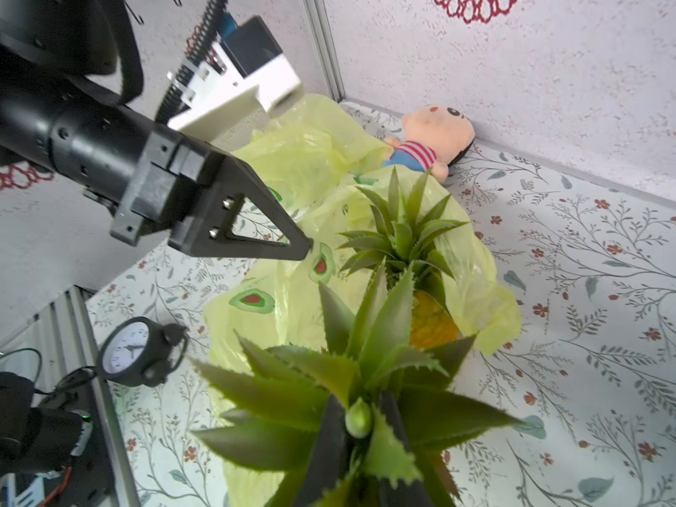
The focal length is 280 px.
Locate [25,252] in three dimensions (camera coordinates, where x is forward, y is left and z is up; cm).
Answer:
(55.8, 55.6, 0.2)

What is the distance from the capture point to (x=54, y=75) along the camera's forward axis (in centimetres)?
17.2

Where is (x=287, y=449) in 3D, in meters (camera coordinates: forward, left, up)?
(0.090, 0.015, -0.056)

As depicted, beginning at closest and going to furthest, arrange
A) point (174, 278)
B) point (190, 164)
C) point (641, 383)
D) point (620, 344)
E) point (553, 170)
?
point (190, 164) < point (641, 383) < point (620, 344) < point (553, 170) < point (174, 278)

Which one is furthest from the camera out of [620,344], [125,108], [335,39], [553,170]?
[335,39]

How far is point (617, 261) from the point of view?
33.5 cm

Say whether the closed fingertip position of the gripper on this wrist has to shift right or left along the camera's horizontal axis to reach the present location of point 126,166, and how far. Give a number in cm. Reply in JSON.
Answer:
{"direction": "left", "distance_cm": 13.0}

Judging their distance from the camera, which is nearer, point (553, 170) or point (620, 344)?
point (620, 344)

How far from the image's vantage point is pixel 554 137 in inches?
17.71

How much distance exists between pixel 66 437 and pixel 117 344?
11.2 centimetres

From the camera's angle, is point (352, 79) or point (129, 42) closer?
point (129, 42)

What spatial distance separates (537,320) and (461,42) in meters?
0.44

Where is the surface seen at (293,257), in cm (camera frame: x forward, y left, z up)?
(21.9, 3.3, -0.2)

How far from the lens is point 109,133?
175 mm

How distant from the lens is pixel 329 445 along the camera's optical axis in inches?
2.80

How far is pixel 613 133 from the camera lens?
0.39 metres

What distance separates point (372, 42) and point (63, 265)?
0.76m

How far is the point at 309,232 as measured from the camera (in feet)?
0.76

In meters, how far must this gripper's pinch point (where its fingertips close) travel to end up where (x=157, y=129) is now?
0.17

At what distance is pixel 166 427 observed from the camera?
40.2 cm

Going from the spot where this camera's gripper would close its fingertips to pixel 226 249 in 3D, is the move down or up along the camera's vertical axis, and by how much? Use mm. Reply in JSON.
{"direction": "up", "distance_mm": 52}

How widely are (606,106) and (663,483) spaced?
1.394ft

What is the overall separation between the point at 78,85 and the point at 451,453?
1.335 ft

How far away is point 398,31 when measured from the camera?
1.782 ft

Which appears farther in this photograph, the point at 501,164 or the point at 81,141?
the point at 501,164

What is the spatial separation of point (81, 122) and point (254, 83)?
0.10m

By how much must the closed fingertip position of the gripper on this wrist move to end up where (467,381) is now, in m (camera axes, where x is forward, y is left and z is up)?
(0.222, -0.142, -0.088)
